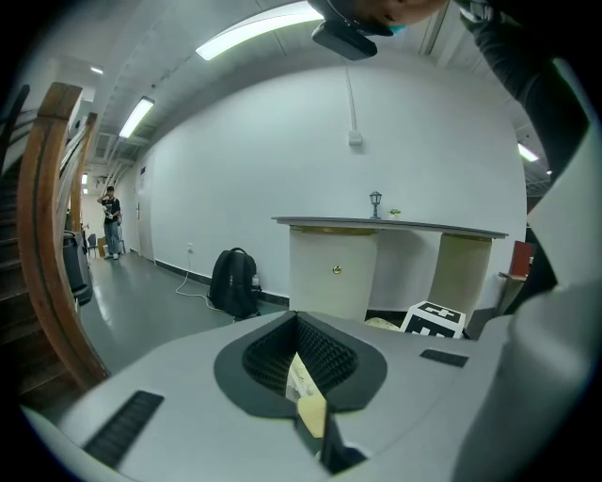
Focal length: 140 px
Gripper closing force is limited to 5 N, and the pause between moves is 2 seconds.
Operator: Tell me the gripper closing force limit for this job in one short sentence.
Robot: The closing force limit is 5 N.
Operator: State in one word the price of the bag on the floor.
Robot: Unknown
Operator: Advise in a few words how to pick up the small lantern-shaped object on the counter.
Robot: Grip its post gently, keeping it upright.
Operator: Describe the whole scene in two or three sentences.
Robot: A wide-angle view shows an indoor space with a long white wall, a grey floor and bright ceiling lights. A black backpack sits on the floor near a dark-topped counter with a small lantern-like object on it. On the left are wooden stair posts, and a person stands farther back.
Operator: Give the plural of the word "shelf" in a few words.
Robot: The plural is "shelves".
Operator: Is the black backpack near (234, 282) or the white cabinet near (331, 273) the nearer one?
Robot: The white cabinet.
